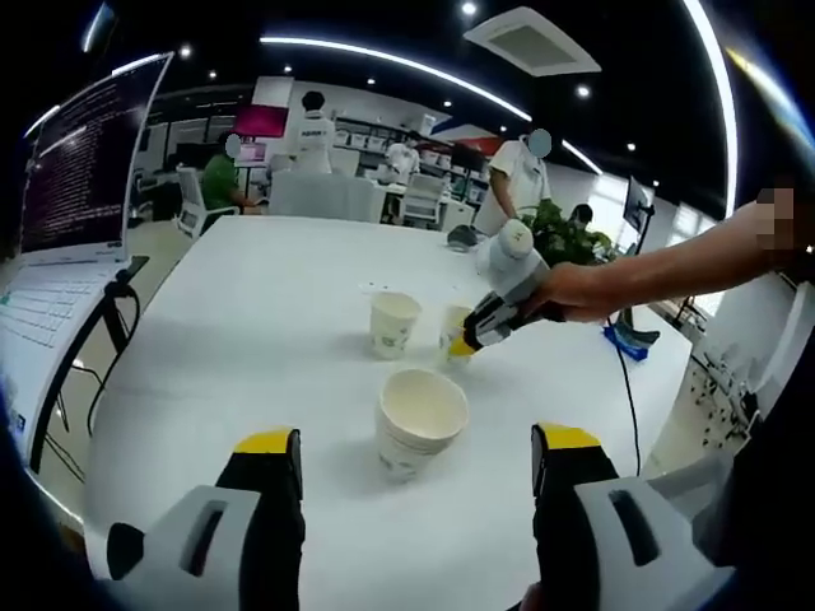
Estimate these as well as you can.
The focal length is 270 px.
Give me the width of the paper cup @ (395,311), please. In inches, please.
2.4 in
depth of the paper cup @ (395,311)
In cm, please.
38.8 cm
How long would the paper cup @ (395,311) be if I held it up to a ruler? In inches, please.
4.0 in
